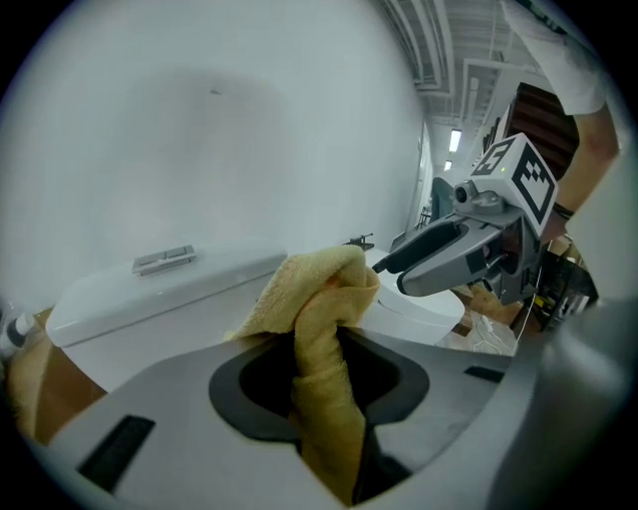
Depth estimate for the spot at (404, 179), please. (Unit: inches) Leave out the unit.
60.4
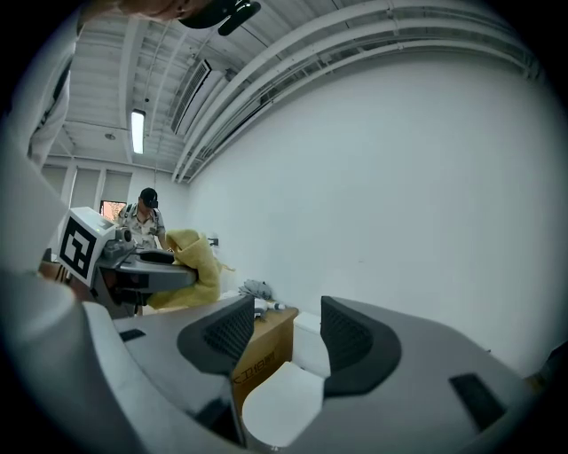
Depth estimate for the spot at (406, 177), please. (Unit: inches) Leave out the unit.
20.7
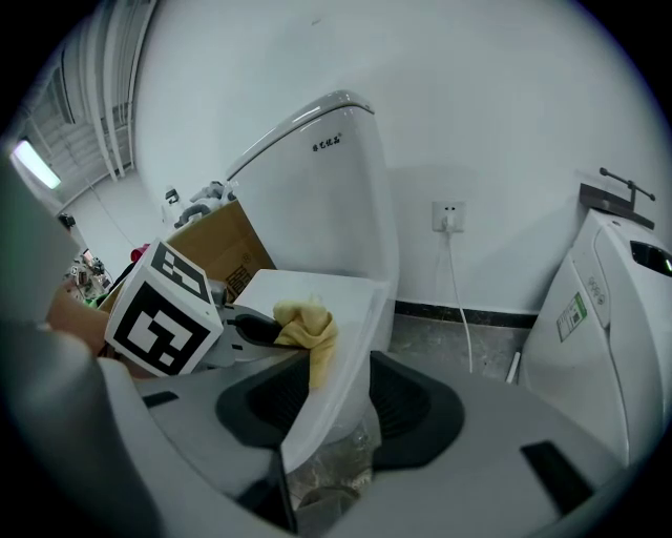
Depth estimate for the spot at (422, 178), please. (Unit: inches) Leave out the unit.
13.2
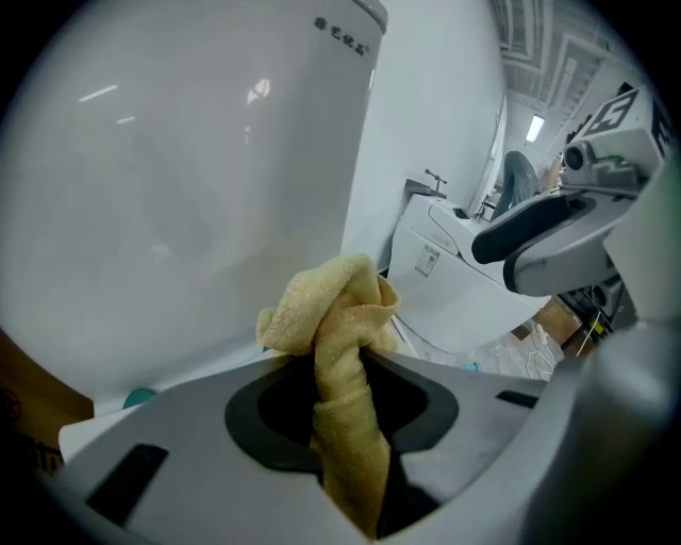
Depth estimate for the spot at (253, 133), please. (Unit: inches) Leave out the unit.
2.5
